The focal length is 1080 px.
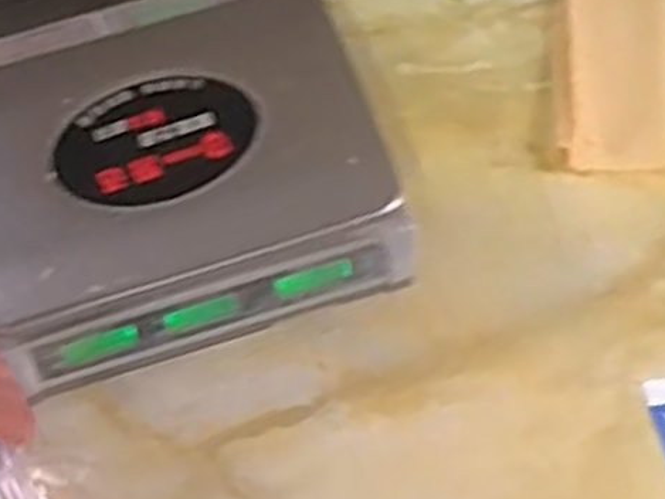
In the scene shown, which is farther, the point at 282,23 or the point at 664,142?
the point at 664,142

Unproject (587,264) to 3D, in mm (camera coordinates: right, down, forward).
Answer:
(204, 12, 886)

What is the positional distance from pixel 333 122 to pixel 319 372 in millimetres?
192

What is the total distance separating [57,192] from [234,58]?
0.173 meters

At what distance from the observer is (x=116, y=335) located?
2.564 ft

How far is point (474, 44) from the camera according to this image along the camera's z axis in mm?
991

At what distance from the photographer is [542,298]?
87.2cm

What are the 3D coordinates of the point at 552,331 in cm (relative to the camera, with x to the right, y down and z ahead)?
(17.0, 6.3, 85.8)

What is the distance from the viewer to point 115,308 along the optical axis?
0.761 meters

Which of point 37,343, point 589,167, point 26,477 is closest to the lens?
point 26,477

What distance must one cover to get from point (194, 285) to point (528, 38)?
0.416 meters

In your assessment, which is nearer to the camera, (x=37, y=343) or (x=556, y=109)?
(x=37, y=343)

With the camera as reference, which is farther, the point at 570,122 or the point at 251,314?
the point at 570,122

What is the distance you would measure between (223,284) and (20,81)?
0.251m

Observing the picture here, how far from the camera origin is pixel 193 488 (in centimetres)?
78.7

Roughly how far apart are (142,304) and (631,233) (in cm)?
40.4

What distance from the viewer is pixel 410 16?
1.007m

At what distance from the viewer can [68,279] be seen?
0.749 m

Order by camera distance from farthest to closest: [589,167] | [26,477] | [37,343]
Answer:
[589,167]
[37,343]
[26,477]

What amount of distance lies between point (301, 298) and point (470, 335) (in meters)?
0.138

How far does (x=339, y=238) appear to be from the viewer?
2.602 ft

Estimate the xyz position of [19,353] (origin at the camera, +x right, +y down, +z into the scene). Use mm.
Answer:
(-223, 74, 759)

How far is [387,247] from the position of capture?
0.811 metres
